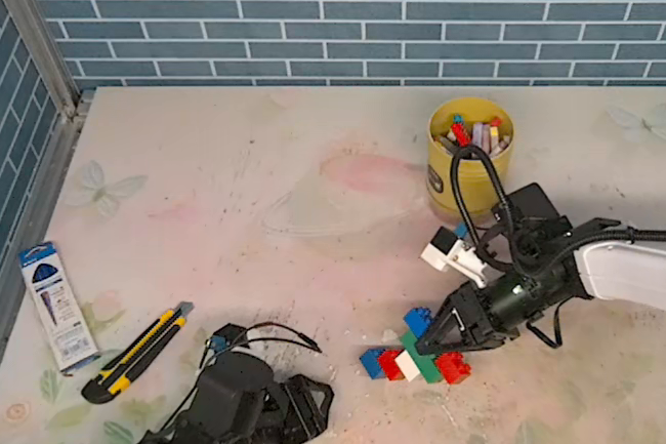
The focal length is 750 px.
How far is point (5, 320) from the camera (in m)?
1.002
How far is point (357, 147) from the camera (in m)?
1.166
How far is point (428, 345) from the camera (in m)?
0.865
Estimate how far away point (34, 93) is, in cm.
118.6
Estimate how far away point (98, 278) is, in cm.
101.2
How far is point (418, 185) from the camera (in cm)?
111.2
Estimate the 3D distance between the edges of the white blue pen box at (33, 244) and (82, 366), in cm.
19.8
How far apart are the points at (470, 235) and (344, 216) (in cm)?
25.6
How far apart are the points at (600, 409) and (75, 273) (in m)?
0.705
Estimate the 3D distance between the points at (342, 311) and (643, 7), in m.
0.636
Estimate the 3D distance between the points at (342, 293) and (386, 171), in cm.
21.4
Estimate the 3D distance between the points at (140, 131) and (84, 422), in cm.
46.8
